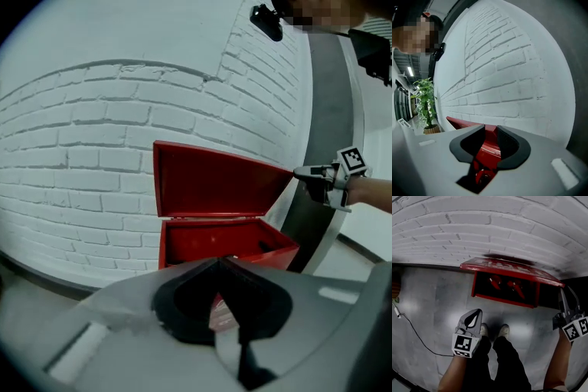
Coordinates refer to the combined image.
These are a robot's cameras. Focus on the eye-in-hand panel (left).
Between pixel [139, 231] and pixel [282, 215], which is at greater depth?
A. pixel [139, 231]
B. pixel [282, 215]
B. pixel [282, 215]
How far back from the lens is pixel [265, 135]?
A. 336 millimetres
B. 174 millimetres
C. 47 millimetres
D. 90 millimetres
A. 336 millimetres
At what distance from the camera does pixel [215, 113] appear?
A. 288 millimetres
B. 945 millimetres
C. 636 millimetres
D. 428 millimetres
A. 288 millimetres
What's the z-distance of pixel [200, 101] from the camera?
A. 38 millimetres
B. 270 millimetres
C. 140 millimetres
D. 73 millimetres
B. 270 millimetres
